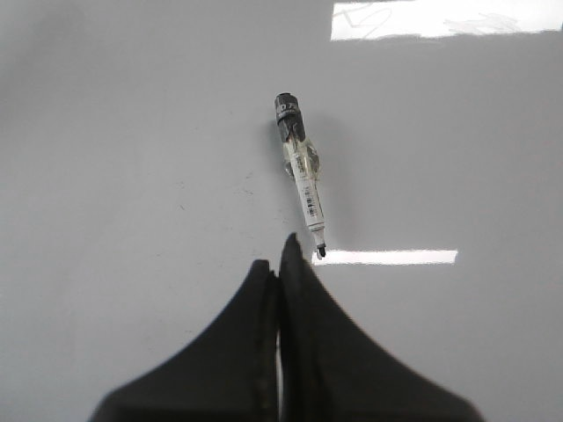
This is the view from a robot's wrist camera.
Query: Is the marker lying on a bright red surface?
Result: No, the surface is grey.
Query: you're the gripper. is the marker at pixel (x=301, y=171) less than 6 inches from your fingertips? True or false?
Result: false
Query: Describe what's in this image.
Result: A black and white marker-like pen lies on a plain grey surface with bright white patches, and a dark, blurry gripper points up from the bottom edge.
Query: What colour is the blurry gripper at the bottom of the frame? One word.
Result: Black
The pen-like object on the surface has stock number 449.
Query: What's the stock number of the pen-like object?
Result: 449
